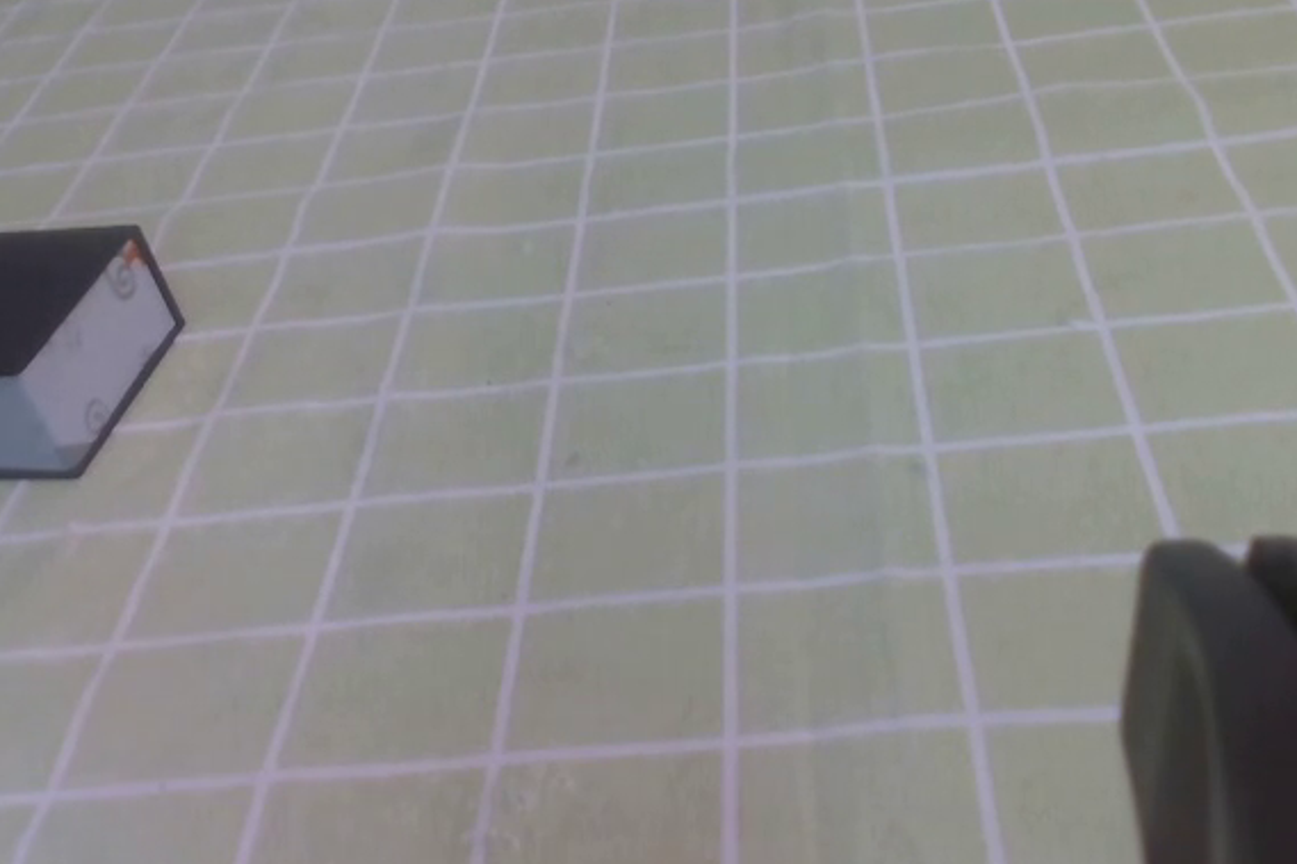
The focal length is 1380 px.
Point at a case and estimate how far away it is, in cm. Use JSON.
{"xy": [71, 333], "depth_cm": 37.1}
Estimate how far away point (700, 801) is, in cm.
27.1
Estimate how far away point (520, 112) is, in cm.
49.7
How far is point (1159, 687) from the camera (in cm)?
11.2
